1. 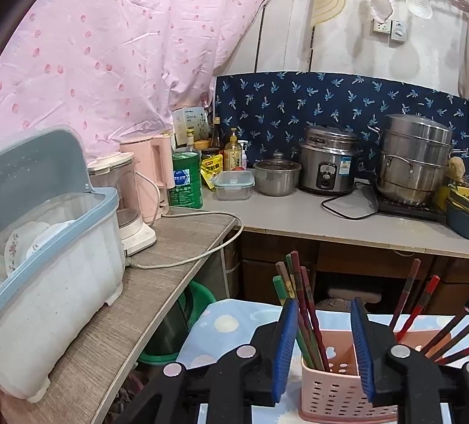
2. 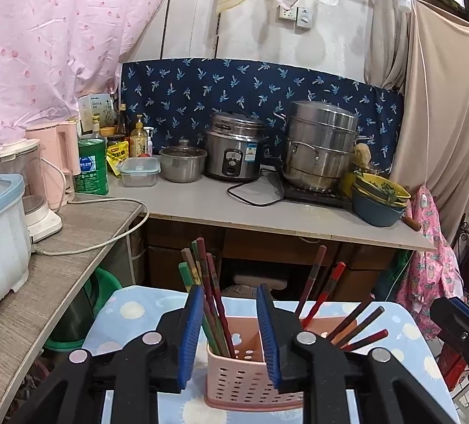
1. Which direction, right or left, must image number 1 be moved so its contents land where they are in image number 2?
left
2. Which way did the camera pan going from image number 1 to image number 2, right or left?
right
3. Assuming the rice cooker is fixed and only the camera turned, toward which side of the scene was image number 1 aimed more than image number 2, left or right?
left
